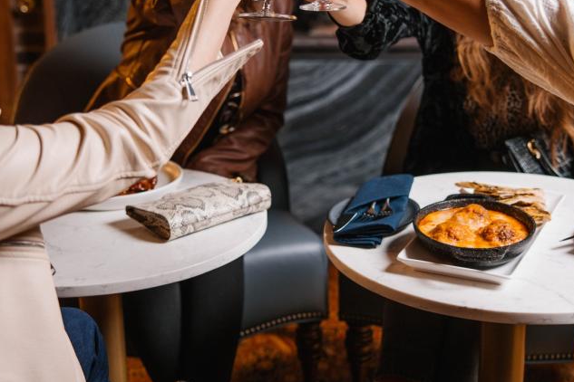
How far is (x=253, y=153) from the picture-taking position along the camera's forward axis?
89.5 inches

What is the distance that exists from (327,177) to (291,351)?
1030mm

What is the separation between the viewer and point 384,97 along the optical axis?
337cm

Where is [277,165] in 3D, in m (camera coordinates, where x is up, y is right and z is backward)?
(0.07, -0.03, -2.35)

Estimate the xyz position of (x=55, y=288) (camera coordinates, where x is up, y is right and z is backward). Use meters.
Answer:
(-0.16, -0.38, -1.38)

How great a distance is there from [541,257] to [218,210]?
23.5 inches

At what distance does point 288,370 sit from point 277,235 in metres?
0.57

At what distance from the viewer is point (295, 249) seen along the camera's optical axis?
2.07 meters

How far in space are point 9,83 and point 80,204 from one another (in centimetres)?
256

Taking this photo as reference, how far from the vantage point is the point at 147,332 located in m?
1.91

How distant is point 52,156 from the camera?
979 mm

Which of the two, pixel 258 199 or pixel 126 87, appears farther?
pixel 126 87

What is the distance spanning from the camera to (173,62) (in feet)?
3.61

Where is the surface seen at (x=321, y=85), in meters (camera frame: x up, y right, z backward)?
(0.43, 0.14, -3.38)

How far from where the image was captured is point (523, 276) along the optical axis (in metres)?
1.40

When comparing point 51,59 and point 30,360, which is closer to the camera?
point 30,360

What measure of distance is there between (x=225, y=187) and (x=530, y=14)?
27.7 inches

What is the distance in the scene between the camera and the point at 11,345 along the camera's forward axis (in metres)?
1.05

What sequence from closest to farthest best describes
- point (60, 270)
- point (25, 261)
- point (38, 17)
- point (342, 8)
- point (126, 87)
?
point (25, 261) → point (60, 270) → point (342, 8) → point (126, 87) → point (38, 17)

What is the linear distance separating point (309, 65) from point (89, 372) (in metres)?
2.02

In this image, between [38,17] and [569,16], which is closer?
[569,16]

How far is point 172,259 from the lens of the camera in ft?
4.84

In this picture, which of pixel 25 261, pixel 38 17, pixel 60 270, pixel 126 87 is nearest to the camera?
pixel 25 261
